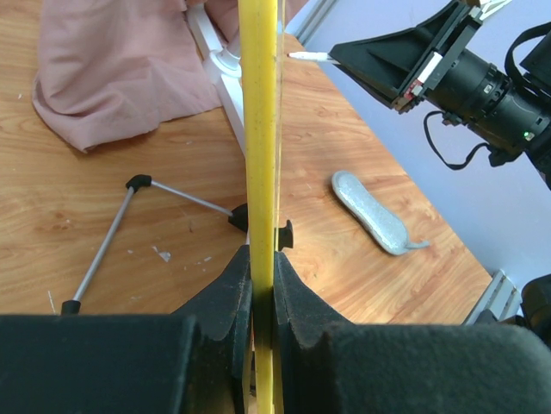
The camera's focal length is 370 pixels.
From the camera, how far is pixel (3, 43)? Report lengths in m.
It's about 0.344 m away.
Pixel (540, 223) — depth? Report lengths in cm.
Estimated at 71.3 cm.
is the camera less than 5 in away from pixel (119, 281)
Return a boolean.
False
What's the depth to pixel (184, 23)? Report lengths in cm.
Close to 54.9 cm.
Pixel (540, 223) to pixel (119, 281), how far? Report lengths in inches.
Close to 29.9 in.
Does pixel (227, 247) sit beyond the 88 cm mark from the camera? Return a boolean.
False
